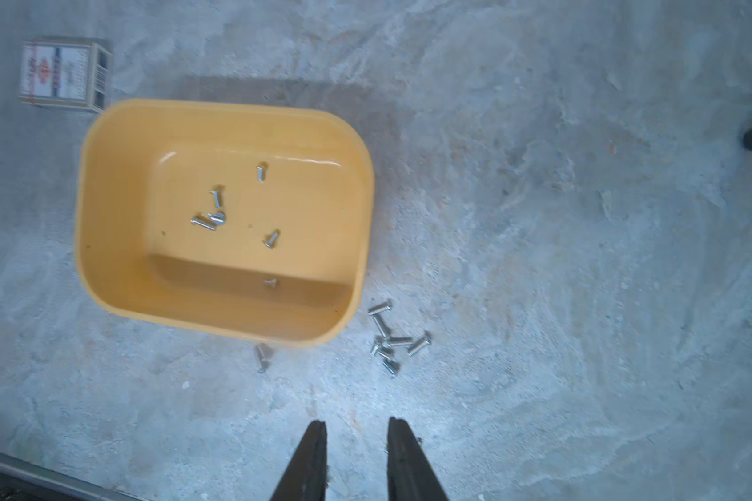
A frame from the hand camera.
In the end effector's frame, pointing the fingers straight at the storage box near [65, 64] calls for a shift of 30.8 cm to the left and 12.2 cm up.
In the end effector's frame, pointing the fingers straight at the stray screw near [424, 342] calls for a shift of 5.9 cm to the right and 9.5 cm down.
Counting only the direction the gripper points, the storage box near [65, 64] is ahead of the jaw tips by 30.2 cm.
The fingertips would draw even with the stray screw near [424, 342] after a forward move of 15.2 cm.
